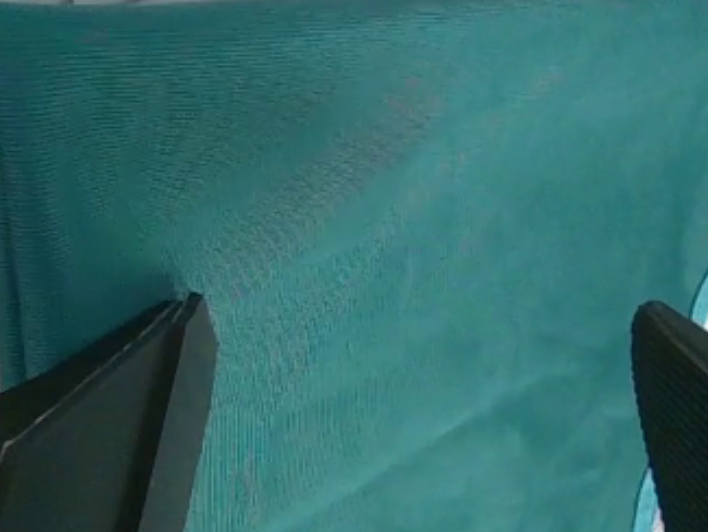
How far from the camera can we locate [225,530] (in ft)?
0.611

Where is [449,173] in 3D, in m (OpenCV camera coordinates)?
(0.019, -0.019, 0.185)

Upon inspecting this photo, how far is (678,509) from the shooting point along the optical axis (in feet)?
0.391

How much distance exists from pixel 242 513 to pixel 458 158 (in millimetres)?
81

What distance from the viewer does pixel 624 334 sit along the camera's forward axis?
27.7 centimetres

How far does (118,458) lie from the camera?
0.111 meters

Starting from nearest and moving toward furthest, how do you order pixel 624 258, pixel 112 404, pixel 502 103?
1. pixel 112 404
2. pixel 502 103
3. pixel 624 258

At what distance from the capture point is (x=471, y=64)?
0.173 metres

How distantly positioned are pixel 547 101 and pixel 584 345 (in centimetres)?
9.1

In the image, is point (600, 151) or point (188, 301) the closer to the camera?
point (188, 301)

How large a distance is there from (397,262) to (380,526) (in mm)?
73

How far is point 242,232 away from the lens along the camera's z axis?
0.507 ft

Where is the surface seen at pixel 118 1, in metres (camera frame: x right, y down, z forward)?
(-0.031, -0.035, 0.124)

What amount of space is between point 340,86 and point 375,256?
40mm

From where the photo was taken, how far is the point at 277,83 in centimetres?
14.5

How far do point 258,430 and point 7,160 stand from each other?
0.256ft

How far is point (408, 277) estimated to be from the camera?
19.2cm

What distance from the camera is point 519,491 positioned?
27.2 cm

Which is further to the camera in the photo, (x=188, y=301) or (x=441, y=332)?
(x=441, y=332)

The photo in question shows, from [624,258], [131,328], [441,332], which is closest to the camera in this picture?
[131,328]

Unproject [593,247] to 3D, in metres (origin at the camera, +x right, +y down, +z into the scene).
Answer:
(0.063, -0.005, 0.242)

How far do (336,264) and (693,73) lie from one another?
118mm

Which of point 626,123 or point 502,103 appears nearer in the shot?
point 502,103
